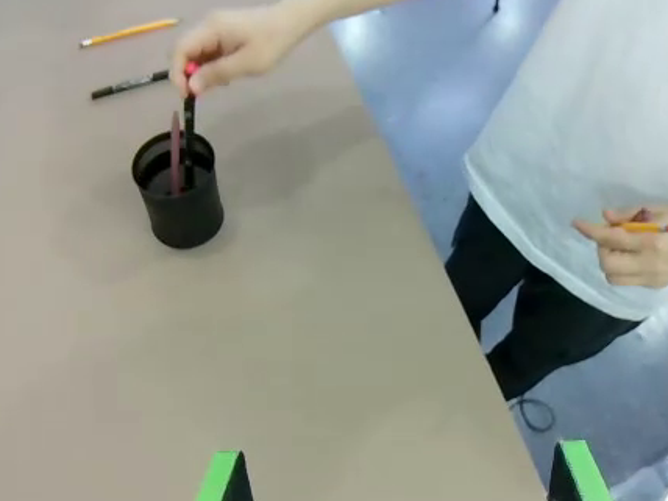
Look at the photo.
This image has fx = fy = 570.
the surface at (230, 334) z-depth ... 55.7 cm
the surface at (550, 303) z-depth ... 78.6 cm
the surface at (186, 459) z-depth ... 49.2 cm
